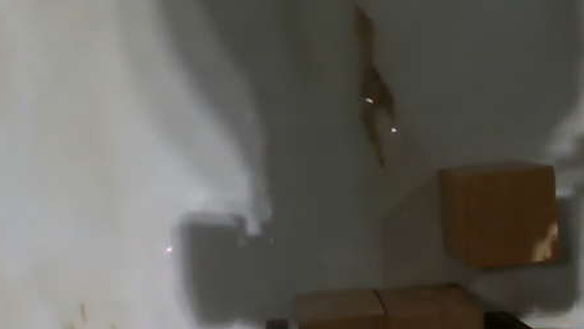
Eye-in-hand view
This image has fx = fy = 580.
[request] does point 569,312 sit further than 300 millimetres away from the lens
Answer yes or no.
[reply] no
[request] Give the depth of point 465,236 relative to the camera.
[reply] 18.7 centimetres
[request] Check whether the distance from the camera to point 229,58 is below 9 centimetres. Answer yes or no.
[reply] no
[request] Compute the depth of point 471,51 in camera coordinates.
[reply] 21.1 centimetres
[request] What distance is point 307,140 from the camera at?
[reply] 21.3 centimetres
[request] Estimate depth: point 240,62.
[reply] 21.2 centimetres
